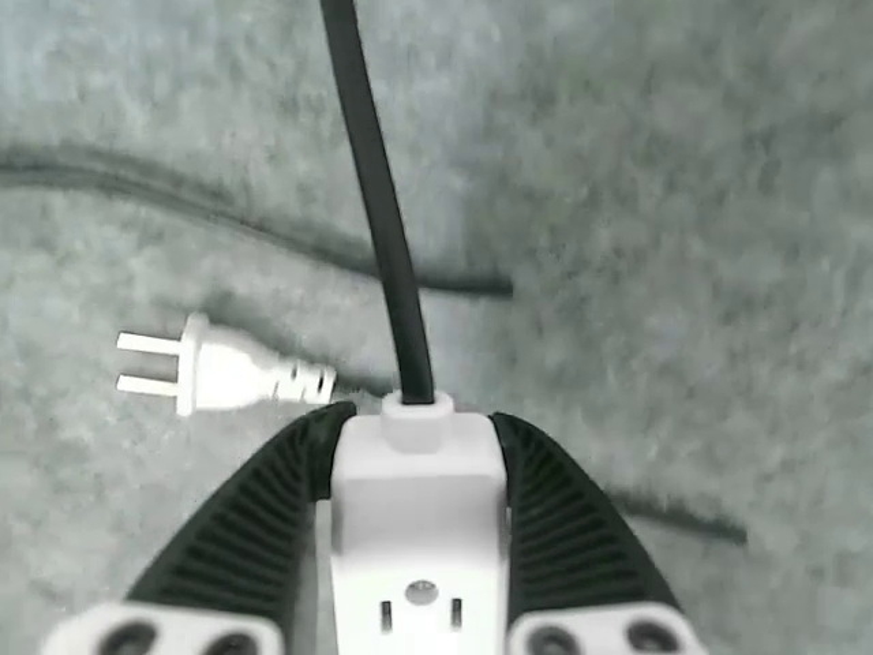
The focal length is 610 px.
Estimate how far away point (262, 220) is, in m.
0.150
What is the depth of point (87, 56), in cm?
13.6
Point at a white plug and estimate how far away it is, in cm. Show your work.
Pixel: (228, 371)
Opposite edges: (221, 327), (228, 408)
Apparent size = √((228 − 221)² + (408 − 327)²) = 81 px
True size ≈ 2.2 cm
Distance = focal length × true size ÷ apparent size = 610 × 2.2 ÷ 81 = 16.6 cm
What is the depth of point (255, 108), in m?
0.140
